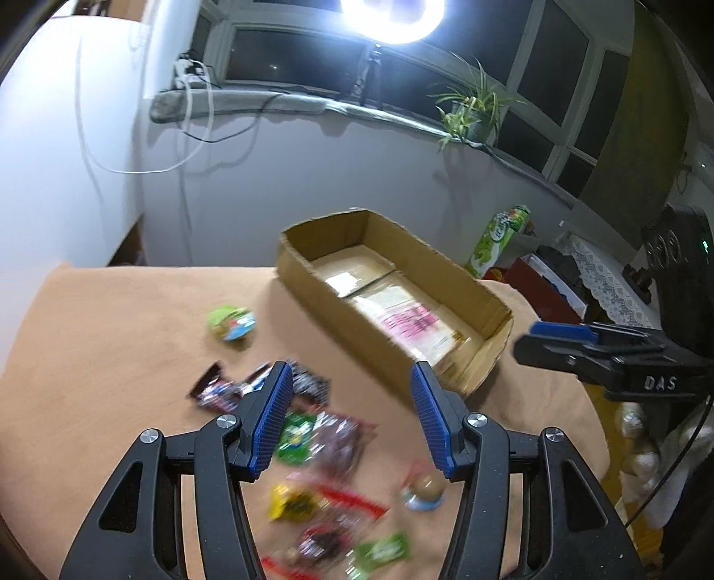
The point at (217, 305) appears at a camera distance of 0.274 metres.
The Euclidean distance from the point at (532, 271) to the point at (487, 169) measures 0.347 metres.
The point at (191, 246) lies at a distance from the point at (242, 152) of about 0.311 metres.
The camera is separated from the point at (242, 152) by 0.555 metres.
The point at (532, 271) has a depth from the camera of 0.727 metres.
